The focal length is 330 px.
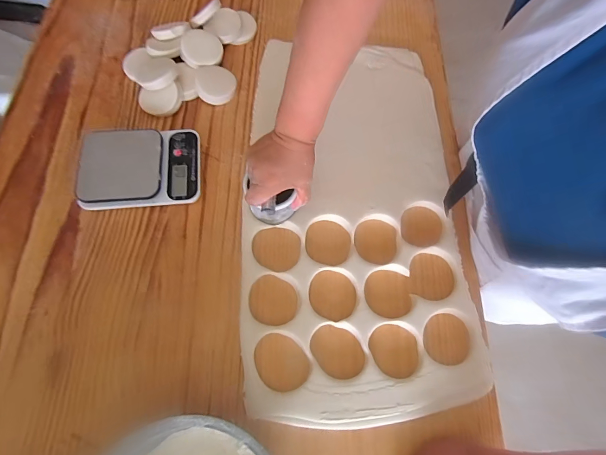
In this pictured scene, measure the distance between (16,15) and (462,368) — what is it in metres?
2.002

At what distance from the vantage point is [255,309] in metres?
0.473

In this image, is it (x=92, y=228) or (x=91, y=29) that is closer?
(x=92, y=228)

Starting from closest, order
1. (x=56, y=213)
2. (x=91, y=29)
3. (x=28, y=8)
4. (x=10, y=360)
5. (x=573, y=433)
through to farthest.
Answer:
(x=10, y=360), (x=56, y=213), (x=91, y=29), (x=573, y=433), (x=28, y=8)

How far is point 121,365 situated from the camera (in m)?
0.436

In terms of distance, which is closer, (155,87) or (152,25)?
(155,87)

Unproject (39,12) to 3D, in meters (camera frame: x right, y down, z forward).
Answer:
(-1.117, -0.908, 1.389)

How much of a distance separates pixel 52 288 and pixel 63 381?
0.130m

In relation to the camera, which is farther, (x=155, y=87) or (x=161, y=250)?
(x=155, y=87)

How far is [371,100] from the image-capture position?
0.584m

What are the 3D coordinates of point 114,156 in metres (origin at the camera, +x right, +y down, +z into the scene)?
(-0.296, -0.111, 0.515)

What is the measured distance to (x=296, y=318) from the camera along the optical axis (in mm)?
469

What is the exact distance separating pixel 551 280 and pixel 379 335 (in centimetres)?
31.2

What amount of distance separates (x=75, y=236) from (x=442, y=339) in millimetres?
571

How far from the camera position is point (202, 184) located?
21.72 inches

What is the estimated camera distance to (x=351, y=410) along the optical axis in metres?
0.433

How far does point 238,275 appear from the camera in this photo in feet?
1.648

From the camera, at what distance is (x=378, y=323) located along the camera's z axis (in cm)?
47.1

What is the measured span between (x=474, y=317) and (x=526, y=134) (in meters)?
0.350

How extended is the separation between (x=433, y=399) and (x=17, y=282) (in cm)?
60.6

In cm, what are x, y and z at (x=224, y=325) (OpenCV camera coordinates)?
(-11.3, 14.1, 47.2)

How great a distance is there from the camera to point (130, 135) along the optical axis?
20.69 inches

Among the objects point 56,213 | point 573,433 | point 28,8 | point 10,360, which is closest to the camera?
point 10,360
